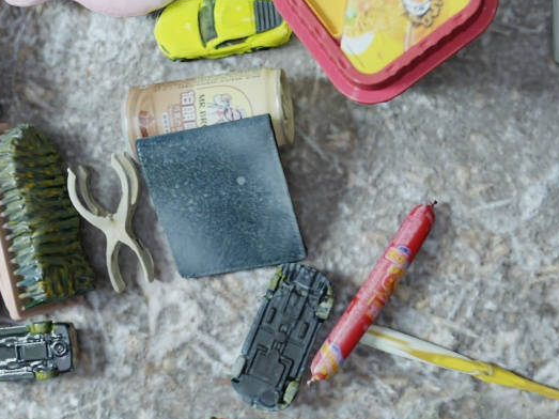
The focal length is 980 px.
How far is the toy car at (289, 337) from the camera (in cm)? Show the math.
Edges: (312, 267), (254, 407)
True size ≈ 10.7 cm
Size in pixels = √((312 − 254)² + (407 − 267)²) = 152 px
Distance from the camera = focal length × true size ÷ size in pixels = 980 × 10.7 ÷ 152 = 69.0 cm
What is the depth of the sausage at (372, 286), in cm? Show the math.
Edges: (434, 202), (314, 383)
True size ≈ 15.0 cm
Size in pixels = √((434 − 314)² + (383 − 202)²) = 217 px
Distance from the camera = focal length × true size ÷ size in pixels = 980 × 15.0 ÷ 217 = 67.7 cm
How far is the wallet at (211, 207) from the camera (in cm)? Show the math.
Edges: (203, 126), (242, 271)
True size ≈ 10.5 cm
Size in pixels = √((242 − 203)² + (271 − 126)²) = 150 px
Distance from the camera = focal length × true size ÷ size in pixels = 980 × 10.5 ÷ 150 = 68.6 cm
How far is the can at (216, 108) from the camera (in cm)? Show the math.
Edges: (121, 121), (293, 106)
True size ≈ 12.4 cm
Size in pixels = √((293 − 121)² + (121 − 106)²) = 173 px
Distance from the camera = focal length × true size ÷ size in pixels = 980 × 12.4 ÷ 173 = 70.2 cm
